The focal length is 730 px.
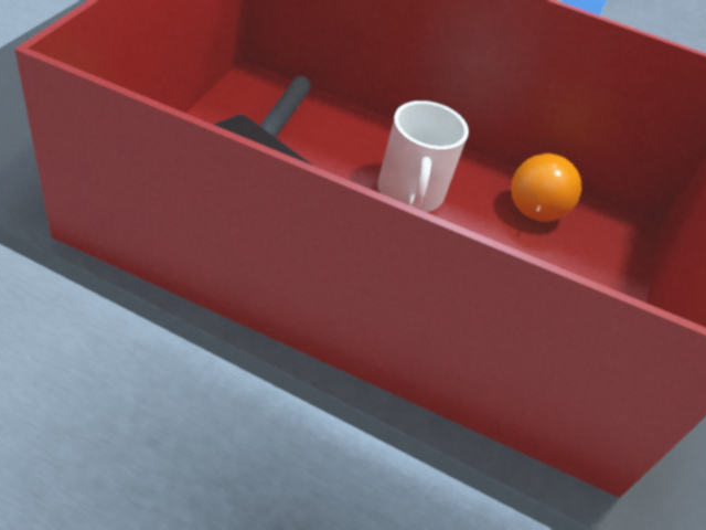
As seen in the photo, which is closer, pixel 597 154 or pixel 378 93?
pixel 597 154

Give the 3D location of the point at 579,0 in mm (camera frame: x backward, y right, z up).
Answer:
(-2324, 716, 835)

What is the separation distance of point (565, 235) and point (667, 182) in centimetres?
13.7

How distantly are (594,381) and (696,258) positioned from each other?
0.729 feet

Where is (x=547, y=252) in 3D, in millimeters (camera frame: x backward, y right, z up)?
(-847, 224, 15)

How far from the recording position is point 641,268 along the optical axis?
856 mm

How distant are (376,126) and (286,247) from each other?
389mm

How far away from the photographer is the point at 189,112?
0.90 metres

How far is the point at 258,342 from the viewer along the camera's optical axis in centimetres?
69.7

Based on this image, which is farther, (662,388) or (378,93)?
(378,93)

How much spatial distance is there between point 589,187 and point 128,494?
932 mm

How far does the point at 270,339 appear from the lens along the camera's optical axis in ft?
2.30

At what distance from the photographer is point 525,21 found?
2.663ft

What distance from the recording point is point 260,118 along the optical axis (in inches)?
36.16

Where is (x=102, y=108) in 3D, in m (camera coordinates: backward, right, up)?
(-0.583, -0.202, 0.126)

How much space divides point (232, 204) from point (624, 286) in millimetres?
474

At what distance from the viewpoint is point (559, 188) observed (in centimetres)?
82.3

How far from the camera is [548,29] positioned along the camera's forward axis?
80.8 centimetres

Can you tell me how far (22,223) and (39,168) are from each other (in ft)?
0.33

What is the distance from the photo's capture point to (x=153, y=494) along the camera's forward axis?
129.3 cm
